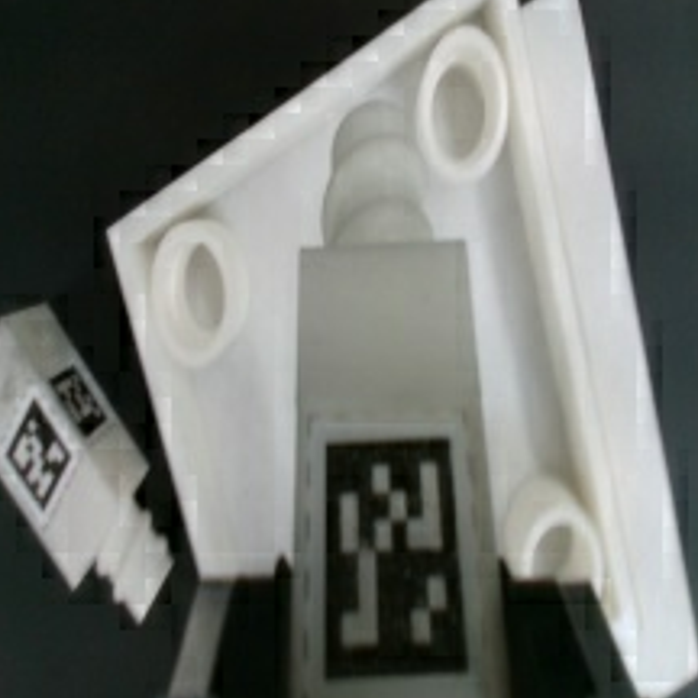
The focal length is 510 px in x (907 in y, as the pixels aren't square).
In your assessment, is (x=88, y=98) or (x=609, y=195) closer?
(x=609, y=195)

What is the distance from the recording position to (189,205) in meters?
0.201

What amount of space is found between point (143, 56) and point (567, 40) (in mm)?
175

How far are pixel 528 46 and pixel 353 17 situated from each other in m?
0.072

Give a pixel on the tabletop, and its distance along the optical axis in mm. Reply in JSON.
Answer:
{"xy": [205, 85], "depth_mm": 224}

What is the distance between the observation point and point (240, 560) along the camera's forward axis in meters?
0.243

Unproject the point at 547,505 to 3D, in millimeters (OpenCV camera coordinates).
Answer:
(82, 36, 210)

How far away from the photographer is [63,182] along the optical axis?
230mm

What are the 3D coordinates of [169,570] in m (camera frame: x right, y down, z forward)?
(-0.085, 0.059, 0.245)

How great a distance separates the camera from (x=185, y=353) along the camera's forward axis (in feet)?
0.667

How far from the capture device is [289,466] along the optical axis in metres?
0.237

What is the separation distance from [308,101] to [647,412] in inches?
5.89

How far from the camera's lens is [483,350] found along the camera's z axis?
22.9cm

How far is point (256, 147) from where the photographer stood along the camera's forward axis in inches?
7.69

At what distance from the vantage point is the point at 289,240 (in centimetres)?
22.8

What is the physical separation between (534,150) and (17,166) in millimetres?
222

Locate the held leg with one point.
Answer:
(386, 373)

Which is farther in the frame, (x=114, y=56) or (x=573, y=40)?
(x=114, y=56)
